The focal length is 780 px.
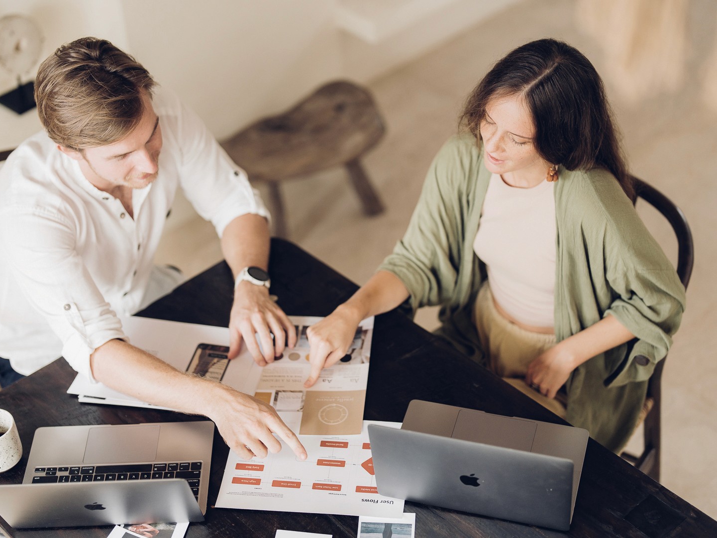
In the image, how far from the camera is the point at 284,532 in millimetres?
1241

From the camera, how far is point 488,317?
183 centimetres

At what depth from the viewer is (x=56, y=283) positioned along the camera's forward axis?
1470mm

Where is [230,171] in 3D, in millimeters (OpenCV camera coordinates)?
(-310, -237, 1884)

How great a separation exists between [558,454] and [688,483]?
1.18 meters

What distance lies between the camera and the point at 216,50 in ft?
9.43

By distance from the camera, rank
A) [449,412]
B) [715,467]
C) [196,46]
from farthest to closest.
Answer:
[196,46]
[715,467]
[449,412]

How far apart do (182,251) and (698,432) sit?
6.25 ft

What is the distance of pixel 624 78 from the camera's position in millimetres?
3798

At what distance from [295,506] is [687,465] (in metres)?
1.47

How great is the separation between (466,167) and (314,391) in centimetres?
59

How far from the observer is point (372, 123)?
115 inches

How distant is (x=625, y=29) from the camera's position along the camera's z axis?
407cm

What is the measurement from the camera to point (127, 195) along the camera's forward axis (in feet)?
5.62

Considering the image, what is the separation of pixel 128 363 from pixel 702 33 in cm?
361

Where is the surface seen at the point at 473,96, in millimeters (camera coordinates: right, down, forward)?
(229, -343, 1552)

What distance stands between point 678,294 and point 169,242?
6.68 ft

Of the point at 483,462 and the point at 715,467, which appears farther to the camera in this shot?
the point at 715,467

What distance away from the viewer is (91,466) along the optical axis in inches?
52.7

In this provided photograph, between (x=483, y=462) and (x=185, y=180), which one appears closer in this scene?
(x=483, y=462)

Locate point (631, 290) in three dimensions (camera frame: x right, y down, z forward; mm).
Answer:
(553, 43, 1582)

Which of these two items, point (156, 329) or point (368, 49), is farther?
point (368, 49)

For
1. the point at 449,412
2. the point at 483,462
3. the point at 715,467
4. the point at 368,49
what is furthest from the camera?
the point at 368,49
